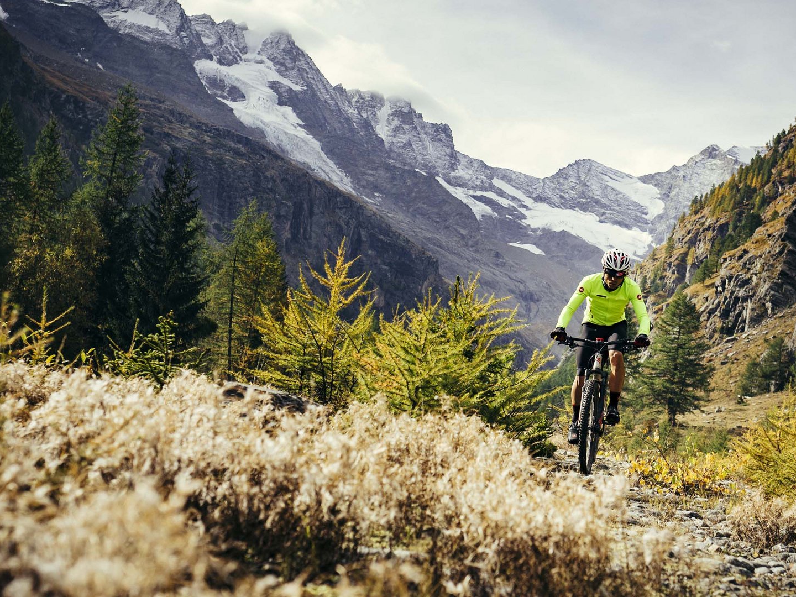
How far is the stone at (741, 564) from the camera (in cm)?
485.9
